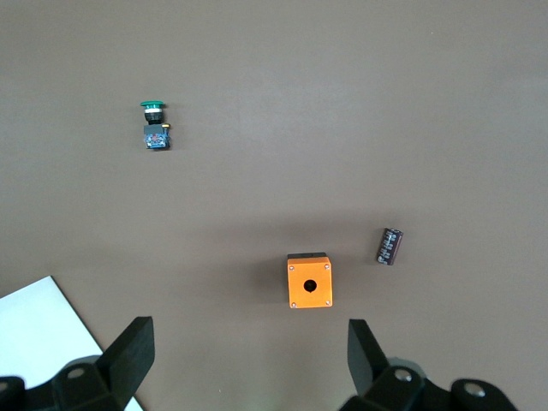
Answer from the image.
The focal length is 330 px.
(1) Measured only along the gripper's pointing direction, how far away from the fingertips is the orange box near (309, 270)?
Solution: 383 millimeters
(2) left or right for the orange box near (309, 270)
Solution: right
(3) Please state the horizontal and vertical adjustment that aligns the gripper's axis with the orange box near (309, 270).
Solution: 70 millimeters right, 91 millimeters down
